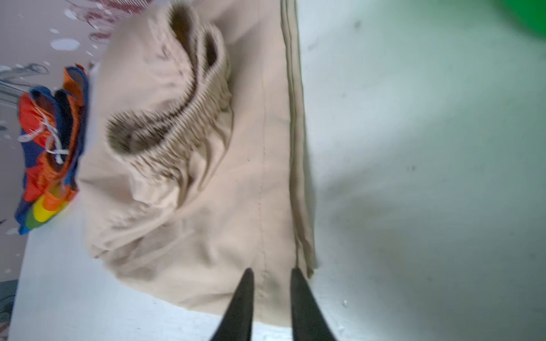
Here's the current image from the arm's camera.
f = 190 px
### What's the distance from my viewpoint to the spot at (272, 12)?
0.184 meters

### Tell me the distance from the viewpoint to the spot at (220, 255).
0.142 meters

### How far does the spot at (391, 24) lie from the point of view of this shot?
0.128 meters

### Between the spot at (443, 187) and the spot at (115, 151), what's the distance?
0.203 meters

### I need to know if the spot at (115, 151) is closer than 0.22 meters to the camera. Yes or no?
yes

### i need the depth for the spot at (407, 219)
0.106 meters

### what depth is the spot at (488, 51) at
0.101 meters

### Camera-to-spot at (443, 187) range?
0.101 meters

